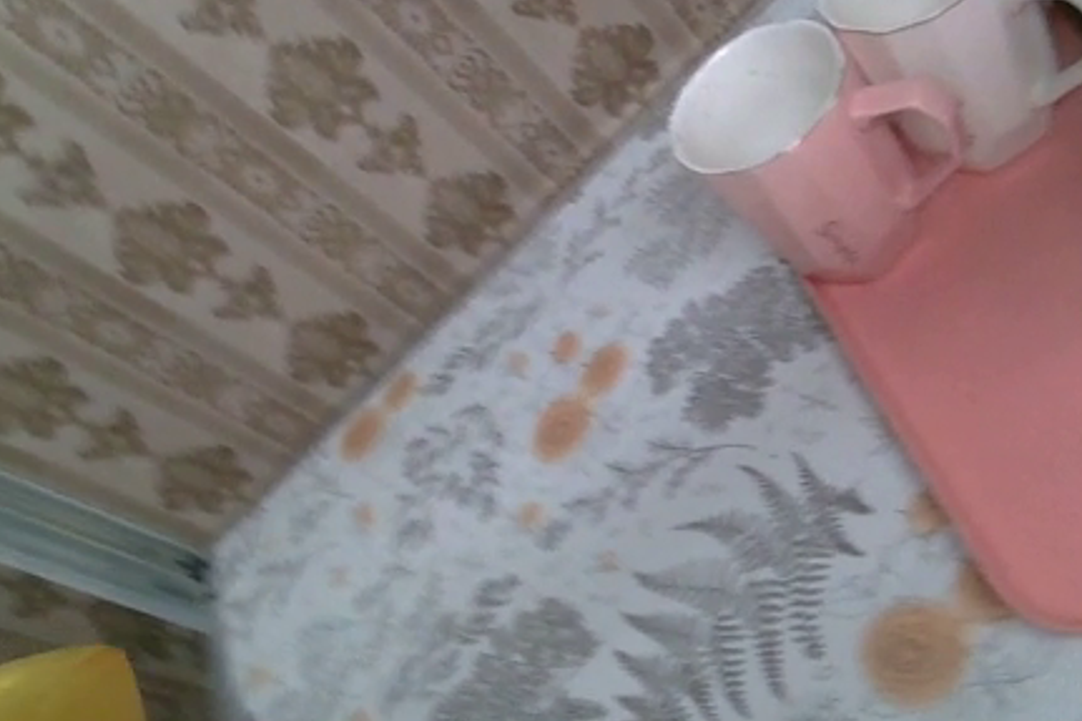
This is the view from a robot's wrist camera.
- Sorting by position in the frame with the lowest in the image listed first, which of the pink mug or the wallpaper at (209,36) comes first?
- The pink mug
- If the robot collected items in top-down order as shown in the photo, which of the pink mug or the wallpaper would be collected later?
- The pink mug
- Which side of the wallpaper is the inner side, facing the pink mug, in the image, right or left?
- Right
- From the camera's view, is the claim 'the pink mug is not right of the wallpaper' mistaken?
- Yes
